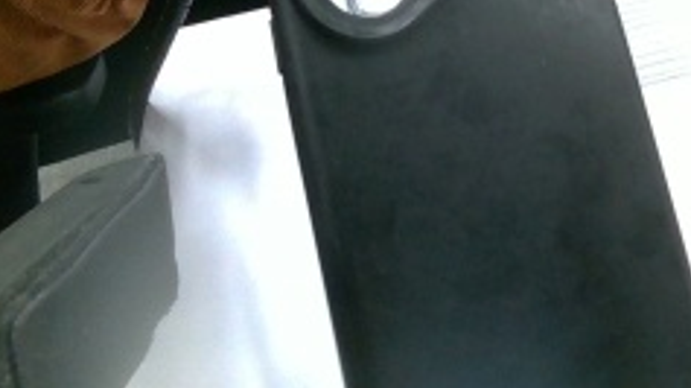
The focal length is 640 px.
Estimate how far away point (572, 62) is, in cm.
13.3
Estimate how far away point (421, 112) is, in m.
0.123
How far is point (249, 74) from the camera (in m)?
0.402
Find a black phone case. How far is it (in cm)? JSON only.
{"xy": [532, 377], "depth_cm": 12.2}
